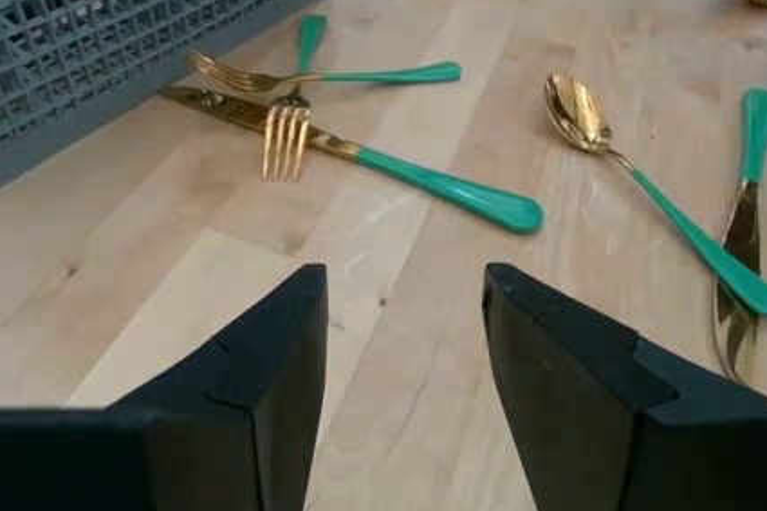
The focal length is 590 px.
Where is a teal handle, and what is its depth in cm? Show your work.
Location: (495, 204)
Opposite edges: (358, 160), (541, 221)
Size in pixels = √((541 − 358)² + (221 − 160)²) = 193 px
Physical size ≈ 9.7 cm
Depth = focal length × physical size / size in pixels = 590 × 9.7 / 193 = 29.7 cm
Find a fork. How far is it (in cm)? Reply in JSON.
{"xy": [249, 82], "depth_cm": 34.1}
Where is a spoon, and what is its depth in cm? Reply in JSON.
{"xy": [574, 114], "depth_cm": 32.9}
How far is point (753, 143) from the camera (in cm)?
32.8
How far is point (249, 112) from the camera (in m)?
0.33
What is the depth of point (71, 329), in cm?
23.6
